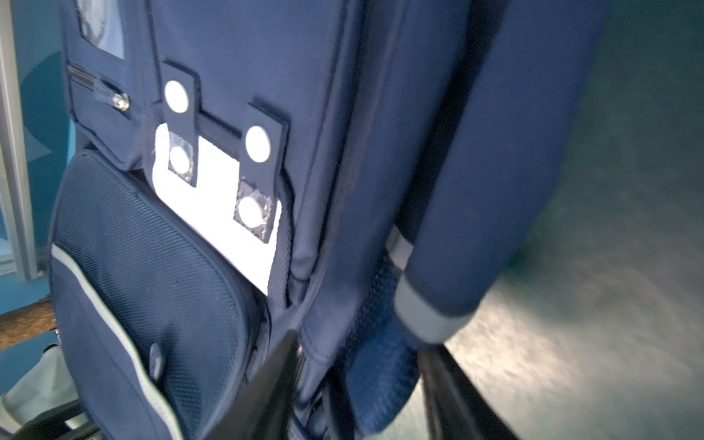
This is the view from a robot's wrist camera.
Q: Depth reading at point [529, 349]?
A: I'd say 9.7 centimeters.
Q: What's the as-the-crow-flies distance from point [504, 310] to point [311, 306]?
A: About 7.9 centimeters, straight-line.
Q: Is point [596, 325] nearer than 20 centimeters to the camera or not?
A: Yes
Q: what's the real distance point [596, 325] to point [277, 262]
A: Approximately 12.2 centimeters.
